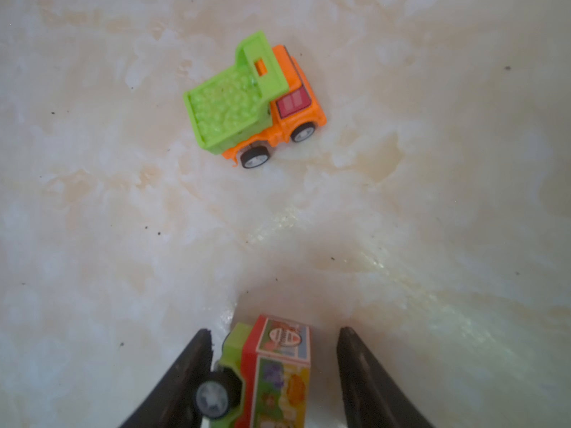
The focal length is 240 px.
Input: Figure out whether the dump truck seen at 250,107 or the counter seen at 76,221 is nearer the camera.
Output: That would be the dump truck.
Input: Figure out whether the surface at 40,368 or the box truck seen at 274,370 is nearer the camera.
Output: That would be the box truck seen at 274,370.
Input: Figure out whether the surface at 199,172 or the surface at 254,393 is nearer the camera.
Output: That would be the surface at 254,393.
Input: Figure out whether the surface at 387,283 or the surface at 7,28 is nearer the camera.
Output: That would be the surface at 387,283.
Input: How far does the surface at 521,54 lie from the point of view of this shot in centimetres?
Output: Maybe 9.4 centimeters.
